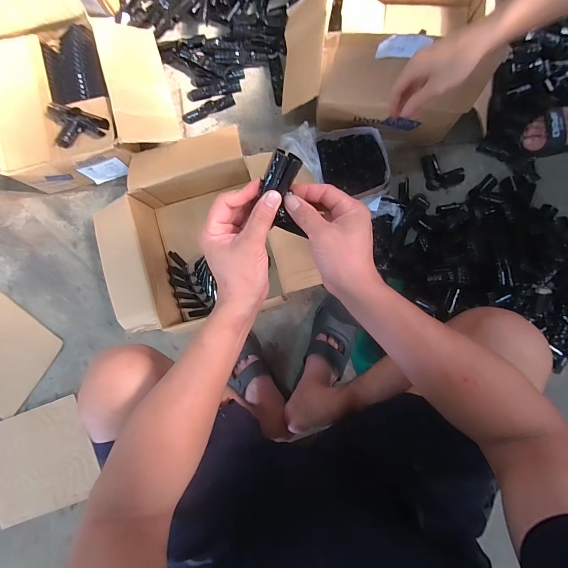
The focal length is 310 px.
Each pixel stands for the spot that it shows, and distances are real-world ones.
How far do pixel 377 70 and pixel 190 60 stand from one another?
49.8 cm

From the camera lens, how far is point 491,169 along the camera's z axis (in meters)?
0.750

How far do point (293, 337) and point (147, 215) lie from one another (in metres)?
0.464

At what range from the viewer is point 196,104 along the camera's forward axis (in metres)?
0.803

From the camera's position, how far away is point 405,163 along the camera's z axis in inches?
30.11

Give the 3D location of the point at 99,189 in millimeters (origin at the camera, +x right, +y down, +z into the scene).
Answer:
(-486, -248, 810)

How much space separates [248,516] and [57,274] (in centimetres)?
73.8

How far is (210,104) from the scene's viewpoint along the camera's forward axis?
0.794m

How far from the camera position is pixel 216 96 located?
0.791m

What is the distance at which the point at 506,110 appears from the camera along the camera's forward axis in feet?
2.361

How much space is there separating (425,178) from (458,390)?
58.7 centimetres

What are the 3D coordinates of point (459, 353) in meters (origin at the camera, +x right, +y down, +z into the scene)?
(0.187, 0.074, 0.329)

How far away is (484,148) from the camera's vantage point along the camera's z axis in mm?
751

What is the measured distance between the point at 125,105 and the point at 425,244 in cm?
75.7

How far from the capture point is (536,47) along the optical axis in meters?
0.673

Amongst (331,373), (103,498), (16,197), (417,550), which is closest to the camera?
(103,498)

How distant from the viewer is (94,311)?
2.673ft

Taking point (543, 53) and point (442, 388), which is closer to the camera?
point (442, 388)

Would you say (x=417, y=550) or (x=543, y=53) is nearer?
(x=417, y=550)

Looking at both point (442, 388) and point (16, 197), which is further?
point (16, 197)

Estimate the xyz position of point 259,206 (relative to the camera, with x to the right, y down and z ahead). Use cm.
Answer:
(-2.7, -8.2, 32.9)

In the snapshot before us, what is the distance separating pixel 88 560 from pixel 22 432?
77.6 cm

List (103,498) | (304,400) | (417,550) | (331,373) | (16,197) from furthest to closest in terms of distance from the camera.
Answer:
(16,197), (331,373), (304,400), (417,550), (103,498)
